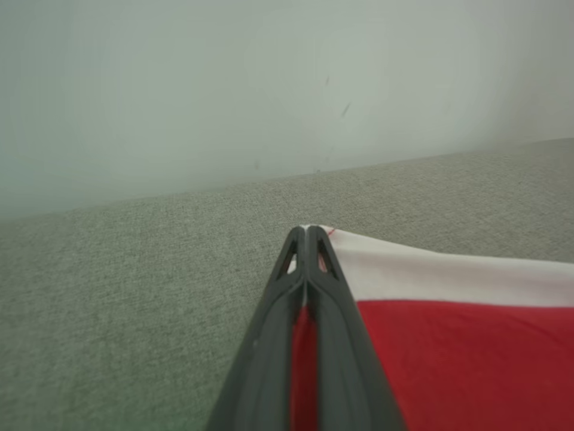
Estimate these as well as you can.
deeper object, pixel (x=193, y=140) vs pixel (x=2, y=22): Pixel (x=193, y=140).
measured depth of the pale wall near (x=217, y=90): 12.3 inches.
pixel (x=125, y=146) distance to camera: 12.1 inches.
